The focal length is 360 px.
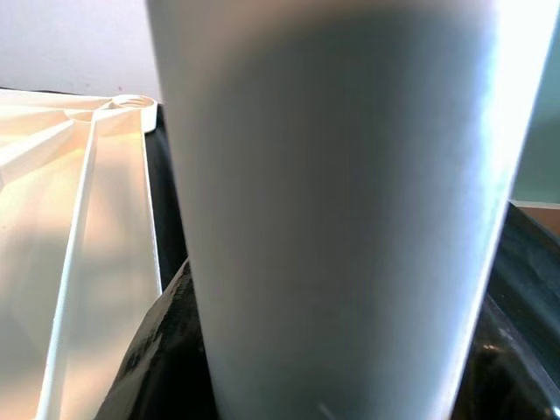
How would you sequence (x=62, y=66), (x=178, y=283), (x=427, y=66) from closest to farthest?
(x=427, y=66)
(x=178, y=283)
(x=62, y=66)

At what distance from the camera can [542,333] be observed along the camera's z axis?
0.246m

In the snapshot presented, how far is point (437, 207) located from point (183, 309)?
0.154 ft

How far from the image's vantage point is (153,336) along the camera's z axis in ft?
0.203

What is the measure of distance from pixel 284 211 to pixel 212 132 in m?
0.016

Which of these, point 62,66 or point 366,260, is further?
point 62,66

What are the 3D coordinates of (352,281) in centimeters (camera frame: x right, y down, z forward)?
(1.1, 1.2, 5.4)

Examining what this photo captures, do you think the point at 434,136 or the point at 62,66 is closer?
the point at 434,136

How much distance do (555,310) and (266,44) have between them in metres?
0.321

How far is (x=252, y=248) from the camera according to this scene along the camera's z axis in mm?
55

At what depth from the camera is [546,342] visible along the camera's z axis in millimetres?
241

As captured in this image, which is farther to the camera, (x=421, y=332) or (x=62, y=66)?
(x=62, y=66)

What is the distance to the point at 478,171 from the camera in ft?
0.166

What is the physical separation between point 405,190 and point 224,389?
0.151 ft

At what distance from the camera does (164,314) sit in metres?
0.065

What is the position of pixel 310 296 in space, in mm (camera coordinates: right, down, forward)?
(5, 14, 56)

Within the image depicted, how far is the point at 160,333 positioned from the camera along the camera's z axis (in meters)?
0.062

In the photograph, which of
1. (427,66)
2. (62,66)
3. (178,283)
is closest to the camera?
(427,66)

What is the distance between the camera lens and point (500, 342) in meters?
0.062

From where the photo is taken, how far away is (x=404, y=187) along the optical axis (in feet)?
0.159

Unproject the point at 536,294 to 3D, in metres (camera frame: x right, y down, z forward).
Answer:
(0.206, 0.071, 0.281)
